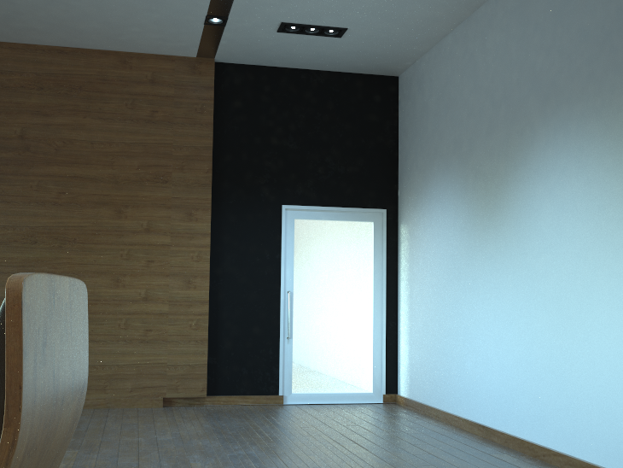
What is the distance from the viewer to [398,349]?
8.46 metres

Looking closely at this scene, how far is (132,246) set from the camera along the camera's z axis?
7.81 m

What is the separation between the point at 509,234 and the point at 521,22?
166cm

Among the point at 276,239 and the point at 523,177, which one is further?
the point at 276,239

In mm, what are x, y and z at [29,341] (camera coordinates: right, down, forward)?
(-327, 124, 868)

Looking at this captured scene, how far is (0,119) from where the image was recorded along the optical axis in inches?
300

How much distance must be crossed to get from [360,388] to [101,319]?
289cm

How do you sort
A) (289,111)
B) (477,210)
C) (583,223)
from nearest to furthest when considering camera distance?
1. (583,223)
2. (477,210)
3. (289,111)

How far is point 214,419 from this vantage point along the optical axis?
7.00 meters

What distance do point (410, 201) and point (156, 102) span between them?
2924 mm

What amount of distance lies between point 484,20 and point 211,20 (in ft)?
8.21

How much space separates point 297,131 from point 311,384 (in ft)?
9.15

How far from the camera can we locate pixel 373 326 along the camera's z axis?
27.7ft

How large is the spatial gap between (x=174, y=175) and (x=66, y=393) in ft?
23.1

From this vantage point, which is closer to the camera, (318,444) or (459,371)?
(318,444)

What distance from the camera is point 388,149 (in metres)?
8.65

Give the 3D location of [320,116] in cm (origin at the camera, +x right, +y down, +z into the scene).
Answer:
(10, -132, 850)

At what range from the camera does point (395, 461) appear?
527cm

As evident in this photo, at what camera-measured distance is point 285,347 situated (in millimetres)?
8185

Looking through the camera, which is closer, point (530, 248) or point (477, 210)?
point (530, 248)

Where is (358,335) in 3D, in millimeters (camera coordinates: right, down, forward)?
(516, 1125, 8409)

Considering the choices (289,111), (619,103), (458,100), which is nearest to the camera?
(619,103)

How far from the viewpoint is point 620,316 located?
4.65 metres
